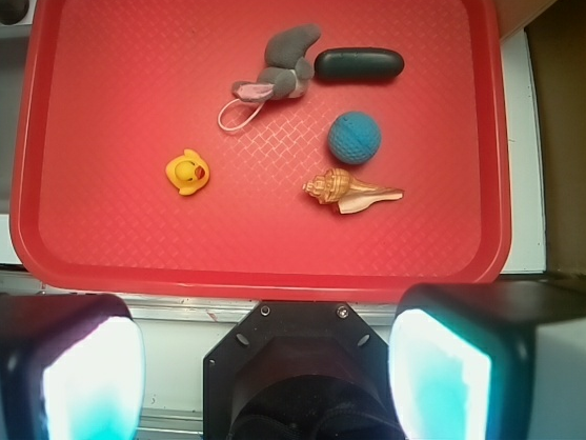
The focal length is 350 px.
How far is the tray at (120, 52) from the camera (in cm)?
29.8
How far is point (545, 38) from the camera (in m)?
0.28
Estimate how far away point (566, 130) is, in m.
0.27
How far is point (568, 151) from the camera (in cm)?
26.8
